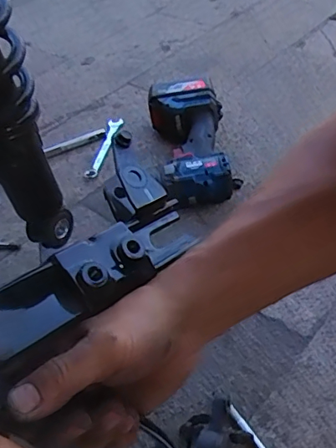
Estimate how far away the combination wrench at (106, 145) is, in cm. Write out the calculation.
Opposite edges: (118, 118), (87, 178)
True span across the line of sight ≈ 11.7 cm
Apparent span = √((118 − 87)² + (178 − 118)²) = 68 px
Focal length ≈ 490 px
Distance from the camera = focal length × true span / apparent span = 490 × 11.7 / 68 = 84.3 cm
